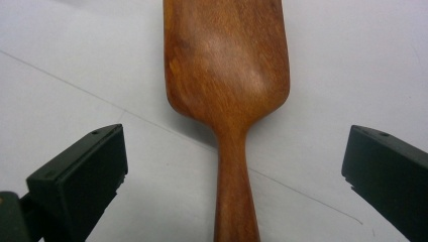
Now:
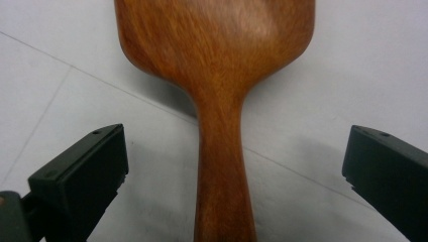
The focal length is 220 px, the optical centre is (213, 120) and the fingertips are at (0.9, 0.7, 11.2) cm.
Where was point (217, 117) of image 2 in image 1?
[230, 144]
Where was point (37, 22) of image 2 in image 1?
[103, 81]
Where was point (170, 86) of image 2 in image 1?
[199, 125]
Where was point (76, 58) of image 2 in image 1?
[128, 105]
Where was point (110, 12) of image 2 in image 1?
[160, 79]
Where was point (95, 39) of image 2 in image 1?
[142, 92]
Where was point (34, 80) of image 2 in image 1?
[98, 120]
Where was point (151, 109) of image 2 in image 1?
[182, 140]
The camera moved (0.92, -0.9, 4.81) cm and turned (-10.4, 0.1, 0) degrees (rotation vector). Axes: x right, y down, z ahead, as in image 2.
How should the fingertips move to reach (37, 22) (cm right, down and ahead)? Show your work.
In image 1: (103, 81)
Lens distortion: small
Corrected for the turn = (103, 81) rotated by (10.4, -0.1, 0) degrees = (97, 38)
Parallax in x = 97 - 37 = 60 px
Pixels from centre = 97 - 213 = -116 px
Depth = (focal length * move right - pixels from centre * move ahead) / parallax = (220 * 0.92 - (-116) * 4.81) / 60 = (202.4 - (-557.96)) / 60 = 760.36 / 60 = 12.7 cm
Right of the camera = (x - centre x) * depth / focal length = (37 - 213) * 12.7 / 220 = -10.2 cm
Down from the camera = (y - centre y) * depth / focal length = (22 - 120) * 12.7 / 220 = -5.7 cm
From the fingertips = (right, down, depth) - fingertips = (-10.2, -5.7, 12.7) - (0.9, 0.7, 11.2) = (-11.1, -6.4, 1.5) cm
Would closing now pinch that exact spot? no
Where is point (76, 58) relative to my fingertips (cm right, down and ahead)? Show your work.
In image 1: (128, 105)
Lens distortion: small
Corrected for the turn = (128, 105) rotated by (10.4, -0.1, 0) degrees = (125, 64)
Parallax in x = 125 - 76 = 49 px
Pixels from centre = 125 - 213 = -88 px
Depth = (focal length * move right - pixels from centre * move ahead) / parallax = (220 * 0.92 - (-88) * 4.81) / 49 = (202.4 - (-423.28)) / 49 = 625.68 / 49 = 12.8 cm
Right of the camera = (x - centre x) * depth / focal length = (76 - 213) * 12.8 / 220 = -8.0 cm
Down from the camera = (y - centre y) * depth / focal length = (58 - 120) * 12.8 / 220 = -3.6 cm
From the fingertips = (right, down, depth) - fingertips = (-8.0, -3.6, 12.8) - (0.9, 0.7, 11.2) = (-8.9, -4.3, 1.6) cm
Would closing now pinch that exact spot? no
